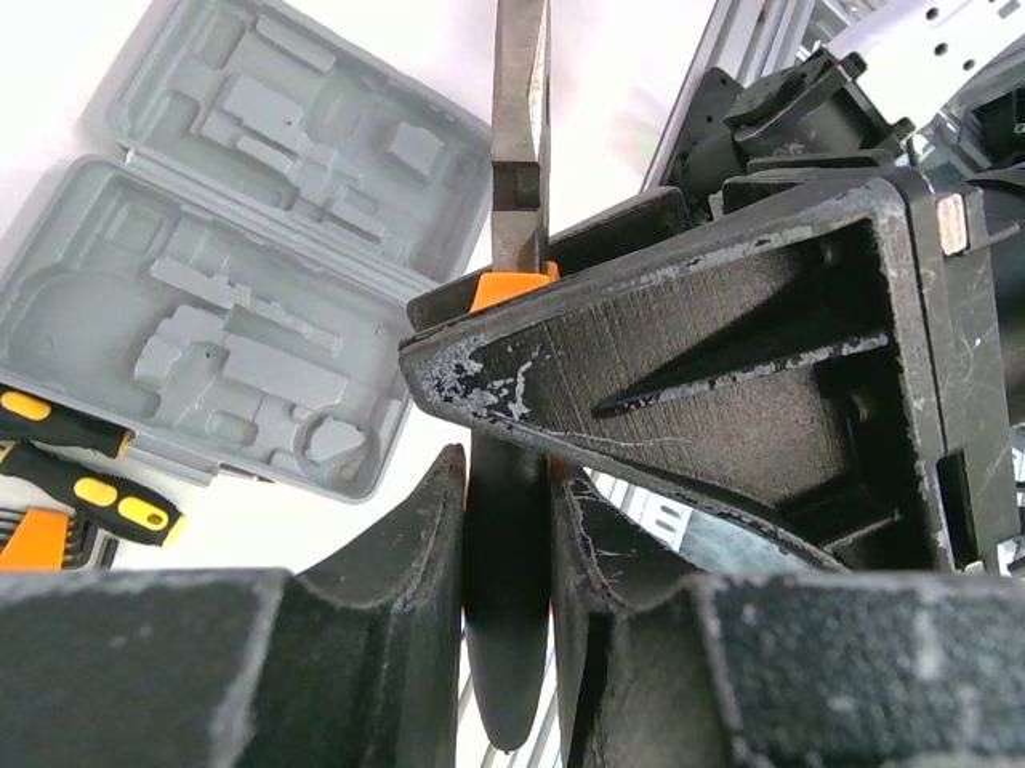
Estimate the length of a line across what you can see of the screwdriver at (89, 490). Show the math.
Physical span ≈ 2.0 cm
Edge pixels: (79, 513), (98, 474)
Apparent span = sqrt((98 - 79)^2 + (513 - 474)^2) = 43 px
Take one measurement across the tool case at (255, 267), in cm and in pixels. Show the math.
Physical span ≈ 26.0 cm
Edge pixels: (144, 459), (377, 61)
Apparent span = sqrt((377 - 144)^2 + (459 - 61)^2) = 461 px
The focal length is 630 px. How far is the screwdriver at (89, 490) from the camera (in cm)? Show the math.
Distance = focal length * physical span / apparent span = 630 * 2.0 / 43 = 29.3 cm
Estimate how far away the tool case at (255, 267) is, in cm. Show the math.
Distance = focal length * physical span / apparent span = 630 * 26.0 / 461 = 35.5 cm
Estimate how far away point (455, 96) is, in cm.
41.3
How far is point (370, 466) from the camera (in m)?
0.354
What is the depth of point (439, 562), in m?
0.082
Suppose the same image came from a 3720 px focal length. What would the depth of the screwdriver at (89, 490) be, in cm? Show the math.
Distance = focal length * physical span / apparent span = 3720 * 2.0 / 43 = 173.0 cm
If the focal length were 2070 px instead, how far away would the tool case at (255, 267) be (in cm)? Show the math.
Distance = focal length * physical span / apparent span = 2070 * 26.0 / 461 = 116.7 cm
